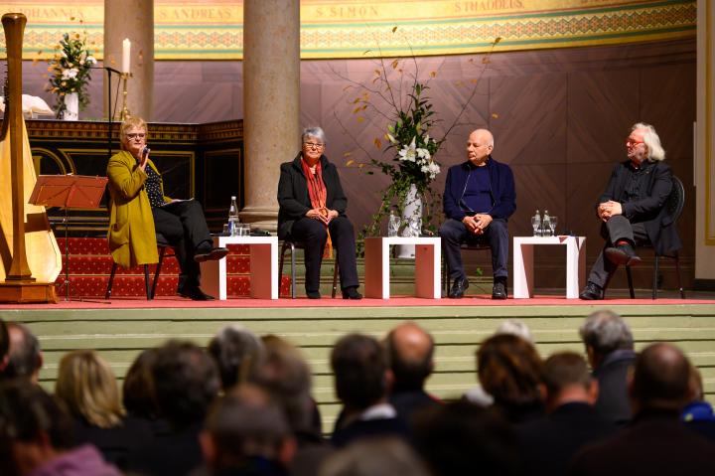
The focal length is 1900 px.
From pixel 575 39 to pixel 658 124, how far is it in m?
1.48

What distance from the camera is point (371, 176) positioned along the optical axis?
21544 mm

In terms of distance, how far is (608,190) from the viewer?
13.5m

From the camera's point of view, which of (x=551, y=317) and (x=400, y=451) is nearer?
(x=400, y=451)

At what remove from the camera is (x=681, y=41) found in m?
19.2

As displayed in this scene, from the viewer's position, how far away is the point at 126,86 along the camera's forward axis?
19.4m

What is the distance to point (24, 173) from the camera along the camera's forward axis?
1189 cm

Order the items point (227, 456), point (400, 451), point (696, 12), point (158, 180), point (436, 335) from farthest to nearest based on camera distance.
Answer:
1. point (696, 12)
2. point (158, 180)
3. point (436, 335)
4. point (227, 456)
5. point (400, 451)

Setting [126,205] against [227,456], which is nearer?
[227,456]

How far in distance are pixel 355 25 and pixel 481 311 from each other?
36.0ft

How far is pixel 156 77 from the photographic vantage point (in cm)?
2225

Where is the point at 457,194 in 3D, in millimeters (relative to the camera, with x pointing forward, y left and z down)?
(13895, -731, -320)

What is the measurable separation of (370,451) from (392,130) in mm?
12603

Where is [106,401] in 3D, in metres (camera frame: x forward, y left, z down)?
(5.47, 0.72, 0.47)

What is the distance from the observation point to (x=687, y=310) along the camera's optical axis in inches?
468

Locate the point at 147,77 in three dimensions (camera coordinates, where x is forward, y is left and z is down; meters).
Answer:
(19.81, 2.19, -1.68)

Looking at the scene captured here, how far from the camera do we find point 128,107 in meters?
19.4

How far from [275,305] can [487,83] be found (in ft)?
33.0

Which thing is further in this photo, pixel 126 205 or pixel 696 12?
pixel 696 12

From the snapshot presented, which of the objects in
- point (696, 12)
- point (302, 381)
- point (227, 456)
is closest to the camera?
point (227, 456)

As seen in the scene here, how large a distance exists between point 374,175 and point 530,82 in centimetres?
209

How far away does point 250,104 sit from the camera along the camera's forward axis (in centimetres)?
1716

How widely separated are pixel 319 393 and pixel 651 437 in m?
5.61
